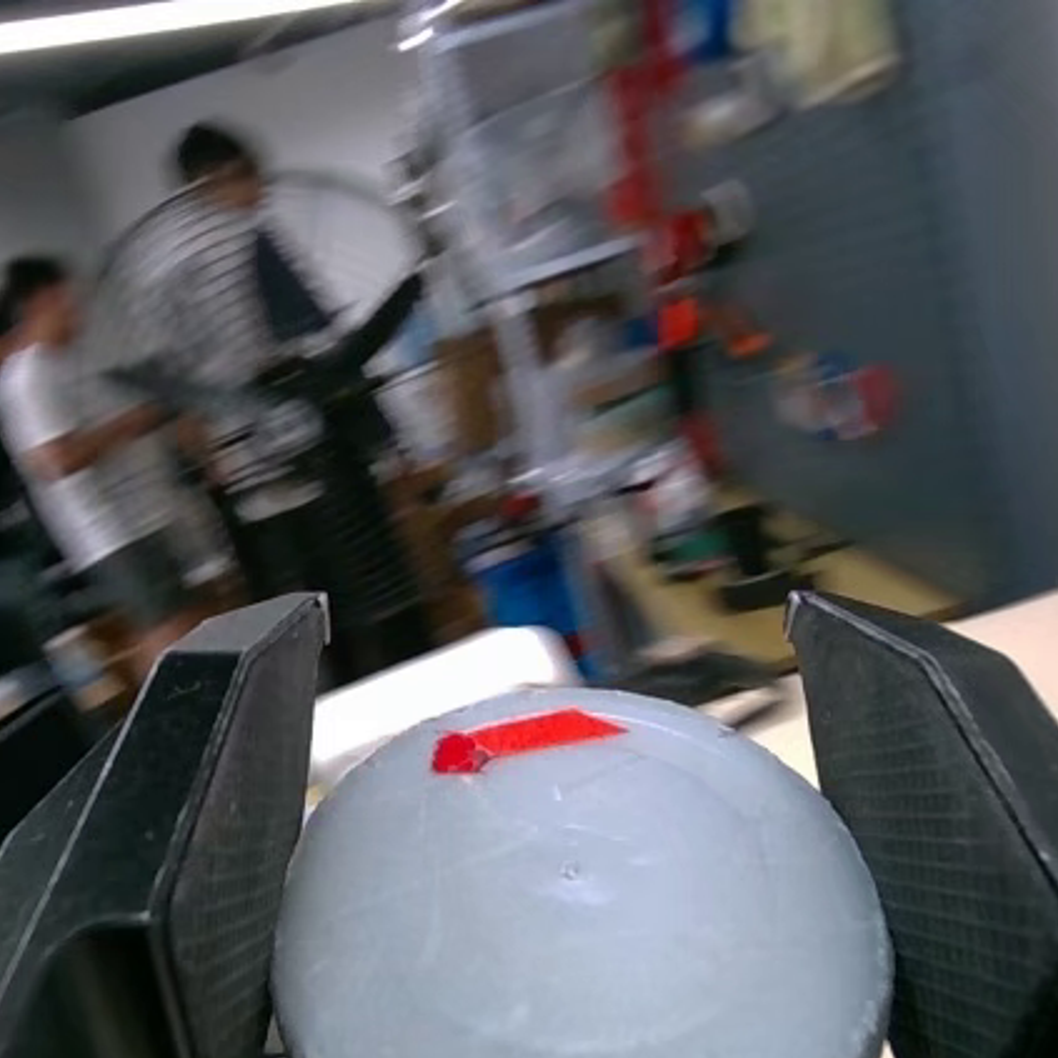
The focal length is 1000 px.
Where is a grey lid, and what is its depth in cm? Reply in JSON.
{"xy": [589, 969], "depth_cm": 6.8}
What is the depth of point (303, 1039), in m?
0.067
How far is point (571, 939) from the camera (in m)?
0.069
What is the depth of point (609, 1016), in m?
0.066
